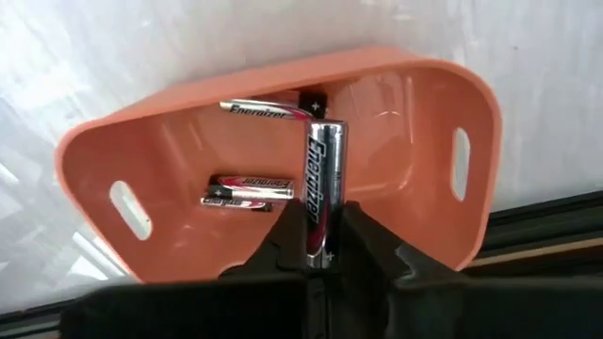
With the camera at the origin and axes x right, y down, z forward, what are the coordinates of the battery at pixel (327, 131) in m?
(0.009, -0.012, 0.095)
